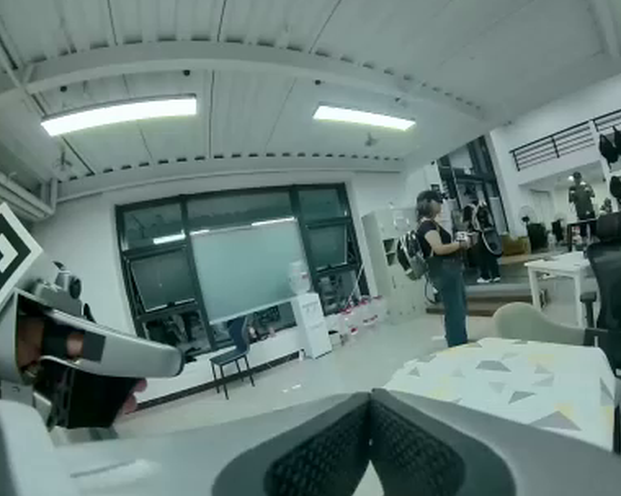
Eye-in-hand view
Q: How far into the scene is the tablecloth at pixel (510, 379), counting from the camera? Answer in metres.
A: 0.45
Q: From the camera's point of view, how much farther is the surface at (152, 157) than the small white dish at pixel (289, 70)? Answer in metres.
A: no small white dish visible
